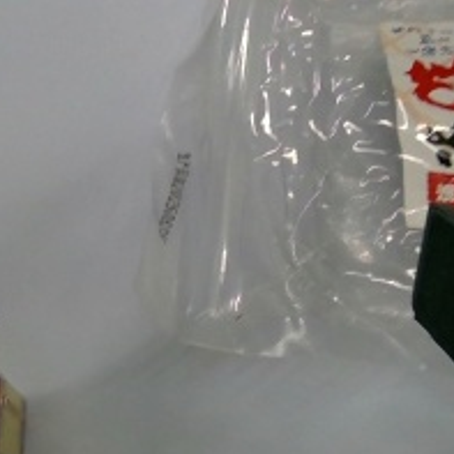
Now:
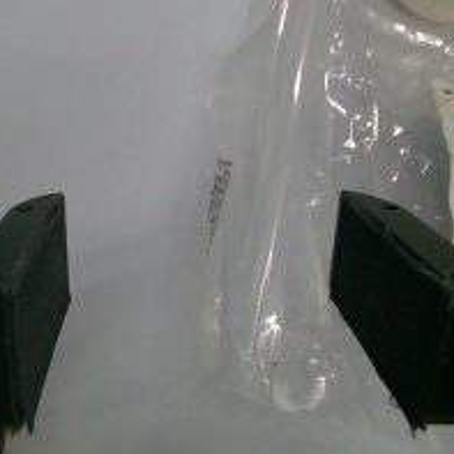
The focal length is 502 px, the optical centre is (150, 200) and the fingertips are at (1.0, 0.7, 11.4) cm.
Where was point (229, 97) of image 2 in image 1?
[185, 97]
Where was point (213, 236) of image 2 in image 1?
[174, 220]
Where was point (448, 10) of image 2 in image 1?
out of view
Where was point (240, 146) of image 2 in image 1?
[194, 137]
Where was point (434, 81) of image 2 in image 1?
[383, 25]
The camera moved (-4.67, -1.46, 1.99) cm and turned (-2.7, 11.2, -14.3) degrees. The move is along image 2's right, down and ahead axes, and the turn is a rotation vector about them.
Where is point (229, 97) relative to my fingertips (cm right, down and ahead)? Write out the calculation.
In image 1: (185, 97)
Lens distortion: small
With the camera's turn undone = (185, 97) rotated by (2.7, -11.2, 14.3) degrees = (115, 72)
Parallax in x = 115 - 229 = -114 px
Pixels from centre = 115 - 150 = -35 px
Depth = (focal length * move right - pixels from centre * move ahead) / parallax = (502 * (-4.67) - (-35) * 1.99) / (-114) = (-2344.34 - (-69.65)) / (-114) = -2274.69 / (-114) = 20.0 cm
Right of the camera = (x - centre x) * depth / focal length = (229 - 150) * 20.0 / 502 = 3.1 cm
Down from the camera = (y - centre y) * depth / focal length = (97 - 200) * 20.0 / 502 = -4.1 cm
From the fingertips = (right, down, depth) - fingertips = (3.1, -4.1, 20.0) - (1.0, 0.7, 11.4) = (2.1, -4.8, 8.6) cm
Between the fingers? no
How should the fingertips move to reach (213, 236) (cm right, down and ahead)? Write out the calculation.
In image 1: (174, 220)
Lens distortion: small
With the camera's turn undone = (174, 220) rotated by (2.7, -11.2, 14.3) degrees = (74, 190)
Parallax in x = 74 - 213 = -139 px
Pixels from centre = 74 - 150 = -76 px
Depth = (focal length * move right - pixels from centre * move ahead) / parallax = (502 * (-4.67) - (-76) * 1.99) / (-139) = (-2344.34 - (-151.24)) / (-139) = -2193.1 / (-139) = 15.8 cm
Right of the camera = (x - centre x) * depth / focal length = (213 - 150) * 15.8 / 502 = 2.0 cm
Down from the camera = (y - centre y) * depth / focal length = (236 - 200) * 15.8 / 502 = 1.1 cm
From the fingertips = (right, down, depth) - fingertips = (2.0, 1.1, 15.8) - (1.0, 0.7, 11.4) = (1.0, 0.4, 4.4) cm
Between the fingers? no
